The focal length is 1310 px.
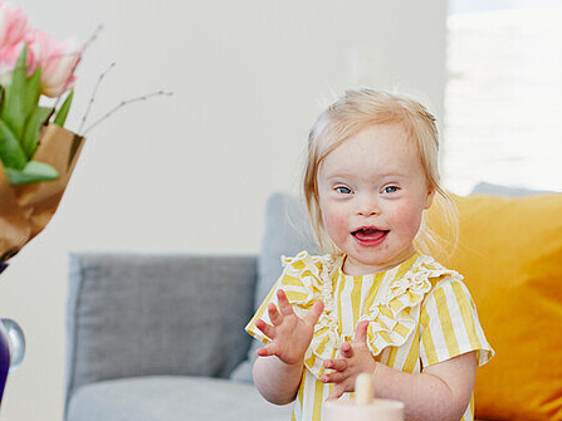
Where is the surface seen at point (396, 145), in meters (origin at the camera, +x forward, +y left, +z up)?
(1.50, -0.13, 0.08)

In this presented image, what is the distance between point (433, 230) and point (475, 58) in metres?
2.46

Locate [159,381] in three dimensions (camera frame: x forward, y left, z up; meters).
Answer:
(2.53, 0.23, -0.33)

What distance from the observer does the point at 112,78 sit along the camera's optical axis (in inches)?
128

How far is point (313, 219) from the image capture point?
5.54 feet

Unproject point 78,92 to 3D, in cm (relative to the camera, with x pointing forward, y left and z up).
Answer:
(317, 48, 28)

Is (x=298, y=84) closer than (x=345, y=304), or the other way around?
(x=345, y=304)

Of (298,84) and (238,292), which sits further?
(298,84)

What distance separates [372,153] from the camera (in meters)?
1.50

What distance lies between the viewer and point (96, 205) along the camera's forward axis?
326 cm

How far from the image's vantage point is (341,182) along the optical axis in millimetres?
1525

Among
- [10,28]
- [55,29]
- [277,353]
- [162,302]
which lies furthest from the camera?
[55,29]

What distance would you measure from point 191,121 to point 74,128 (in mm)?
393

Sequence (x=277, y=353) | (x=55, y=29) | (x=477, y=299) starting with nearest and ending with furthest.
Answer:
(x=277, y=353) → (x=477, y=299) → (x=55, y=29)

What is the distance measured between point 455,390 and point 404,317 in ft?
0.34

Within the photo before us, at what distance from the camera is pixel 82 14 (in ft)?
10.6

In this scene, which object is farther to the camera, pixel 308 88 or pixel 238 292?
pixel 308 88

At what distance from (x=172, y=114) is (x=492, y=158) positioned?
1.34 meters

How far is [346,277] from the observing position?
5.22 feet

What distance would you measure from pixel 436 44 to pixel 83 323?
5.22 feet

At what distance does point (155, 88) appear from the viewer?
3.35 metres

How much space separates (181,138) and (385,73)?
0.63m

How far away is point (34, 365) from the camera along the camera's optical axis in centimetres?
317
